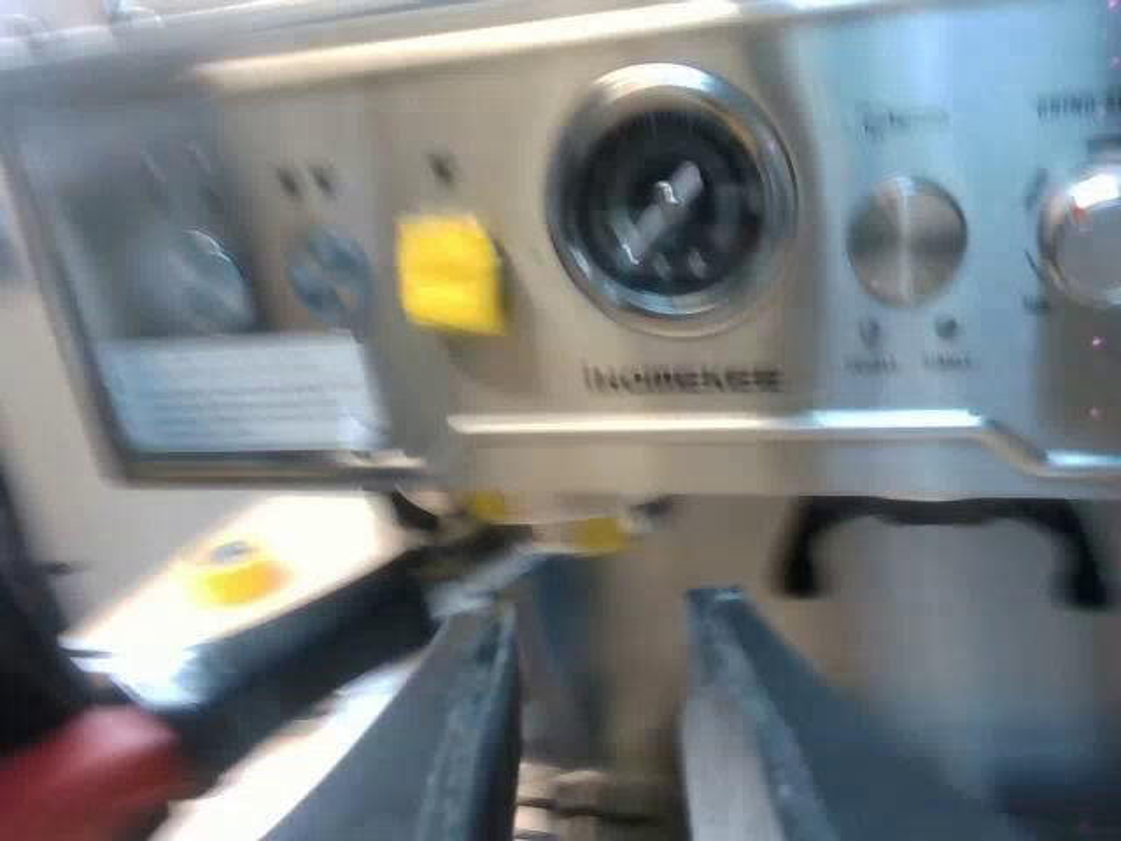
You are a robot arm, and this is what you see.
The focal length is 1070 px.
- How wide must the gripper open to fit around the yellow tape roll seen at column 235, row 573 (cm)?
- approximately 5.8 centimetres
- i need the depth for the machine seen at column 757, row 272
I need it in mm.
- approximately 210 millimetres
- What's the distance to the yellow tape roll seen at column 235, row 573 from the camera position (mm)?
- approximately 698 millimetres
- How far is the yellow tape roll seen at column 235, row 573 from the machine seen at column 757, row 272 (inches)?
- approximately 22.2 inches
